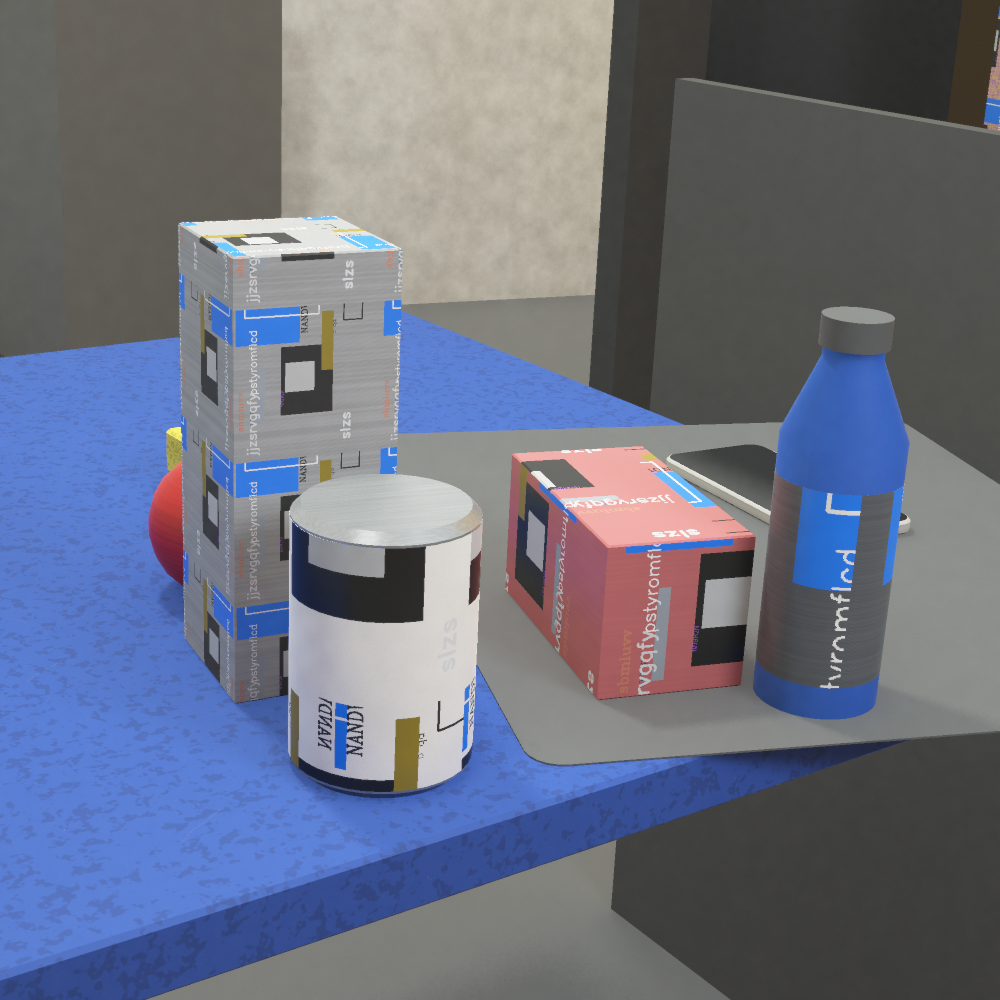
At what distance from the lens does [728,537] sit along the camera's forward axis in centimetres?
75.9

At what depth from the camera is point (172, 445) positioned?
998mm

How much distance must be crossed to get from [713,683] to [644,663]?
3.7 centimetres

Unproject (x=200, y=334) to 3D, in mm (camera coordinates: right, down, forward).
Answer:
(-125, -69, 733)

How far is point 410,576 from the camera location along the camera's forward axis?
645 mm

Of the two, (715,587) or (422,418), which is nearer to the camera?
(715,587)

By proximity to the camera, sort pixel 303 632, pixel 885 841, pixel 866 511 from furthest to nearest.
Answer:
pixel 885 841 > pixel 866 511 > pixel 303 632

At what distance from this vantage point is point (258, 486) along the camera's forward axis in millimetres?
720

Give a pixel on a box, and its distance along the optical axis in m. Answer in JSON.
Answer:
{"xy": [274, 415], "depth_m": 0.713}

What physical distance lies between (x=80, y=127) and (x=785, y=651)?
9.198 ft

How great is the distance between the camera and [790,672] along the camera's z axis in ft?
2.483

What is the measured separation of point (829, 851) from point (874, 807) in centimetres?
7.8

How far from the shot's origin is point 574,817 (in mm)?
692

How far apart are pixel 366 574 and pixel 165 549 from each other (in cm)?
21.6

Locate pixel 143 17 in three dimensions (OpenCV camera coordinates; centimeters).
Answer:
(-67.1, -90.8, 330.2)

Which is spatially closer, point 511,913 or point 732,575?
point 732,575

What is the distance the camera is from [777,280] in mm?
1479

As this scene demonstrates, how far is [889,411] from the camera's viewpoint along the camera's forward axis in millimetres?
725
